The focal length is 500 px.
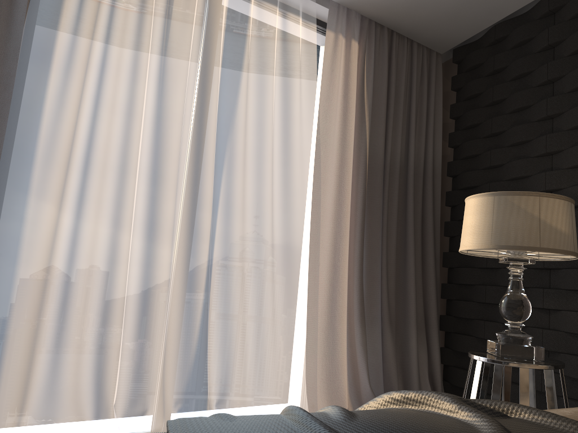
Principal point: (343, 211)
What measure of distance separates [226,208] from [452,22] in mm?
1819

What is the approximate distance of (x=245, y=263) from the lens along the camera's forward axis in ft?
8.36

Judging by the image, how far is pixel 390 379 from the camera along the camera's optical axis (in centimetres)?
284

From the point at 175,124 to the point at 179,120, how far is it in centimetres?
3

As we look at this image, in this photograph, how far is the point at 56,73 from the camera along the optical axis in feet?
6.87

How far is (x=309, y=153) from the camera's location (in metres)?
2.84

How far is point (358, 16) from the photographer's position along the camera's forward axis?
3113 mm

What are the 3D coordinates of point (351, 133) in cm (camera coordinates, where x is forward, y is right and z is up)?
(292, 5, 46)

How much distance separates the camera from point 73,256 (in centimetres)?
208

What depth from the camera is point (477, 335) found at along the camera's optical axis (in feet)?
9.32

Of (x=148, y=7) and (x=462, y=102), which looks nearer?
(x=148, y=7)

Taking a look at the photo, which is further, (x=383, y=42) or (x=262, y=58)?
(x=383, y=42)

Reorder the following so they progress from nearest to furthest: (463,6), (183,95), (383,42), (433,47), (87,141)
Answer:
(87,141), (183,95), (463,6), (383,42), (433,47)

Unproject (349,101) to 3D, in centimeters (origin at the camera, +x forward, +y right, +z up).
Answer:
(295, 3, 65)

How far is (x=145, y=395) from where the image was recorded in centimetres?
217

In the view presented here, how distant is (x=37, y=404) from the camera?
6.57 feet

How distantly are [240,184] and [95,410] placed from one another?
119 cm

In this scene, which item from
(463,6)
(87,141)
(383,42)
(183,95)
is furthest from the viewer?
(383,42)

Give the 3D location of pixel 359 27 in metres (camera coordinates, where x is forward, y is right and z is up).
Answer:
(3.14, 0.10, 1.16)

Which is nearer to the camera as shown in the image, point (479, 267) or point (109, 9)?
point (109, 9)

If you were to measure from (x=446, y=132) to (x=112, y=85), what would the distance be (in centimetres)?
217

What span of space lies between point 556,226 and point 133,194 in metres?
1.76

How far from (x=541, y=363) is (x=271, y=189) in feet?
5.04
